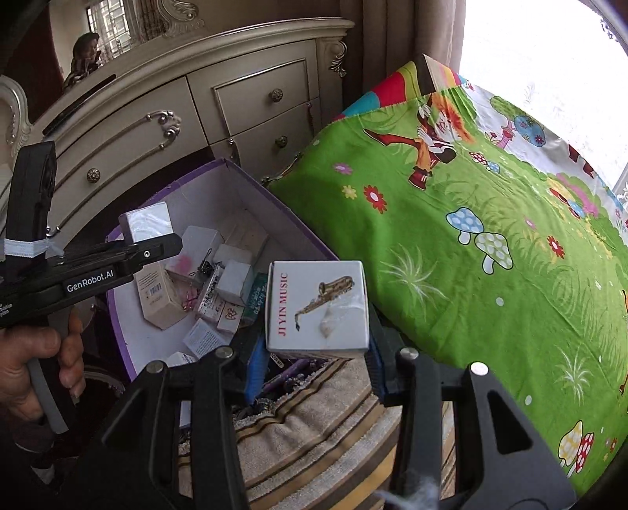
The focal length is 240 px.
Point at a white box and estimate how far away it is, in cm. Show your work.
Position in the image: (318, 306)
Edge pixels: (265, 309), (367, 309)
Span in pixels = 367 - 265 = 102 px
True span ≈ 4.1 cm
Distance = focal length × true span / span in pixels = 240 × 4.1 / 102 = 9.6 cm
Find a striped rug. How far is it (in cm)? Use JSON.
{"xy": [314, 424], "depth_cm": 13.1}
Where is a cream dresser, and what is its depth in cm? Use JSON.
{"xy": [188, 118], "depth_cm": 33.7}
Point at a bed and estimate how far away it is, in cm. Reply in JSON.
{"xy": [491, 243], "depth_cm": 23.0}
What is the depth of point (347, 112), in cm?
29.6
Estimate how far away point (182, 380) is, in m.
0.06
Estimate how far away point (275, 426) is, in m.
0.13
